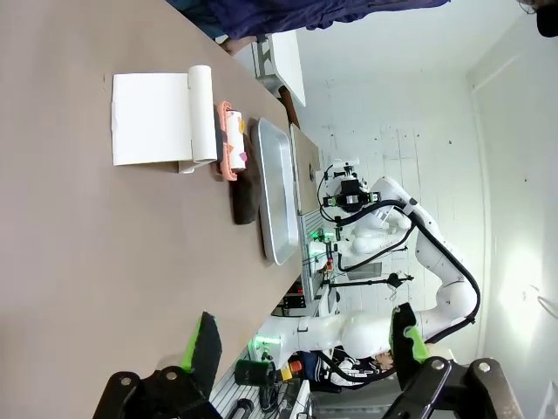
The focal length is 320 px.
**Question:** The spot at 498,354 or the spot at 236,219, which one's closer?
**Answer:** spot at 236,219

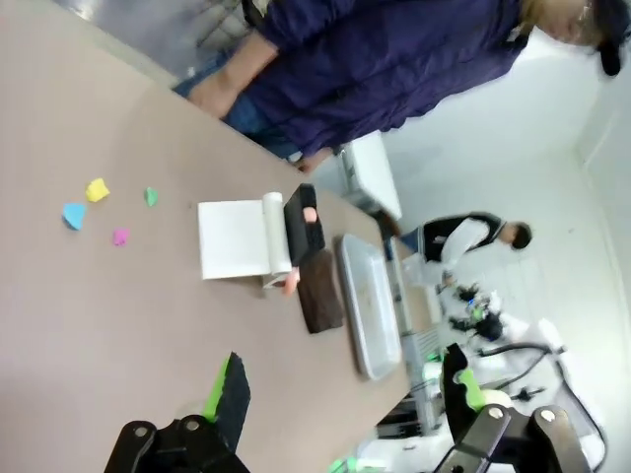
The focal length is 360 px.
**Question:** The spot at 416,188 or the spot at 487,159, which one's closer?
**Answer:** spot at 487,159

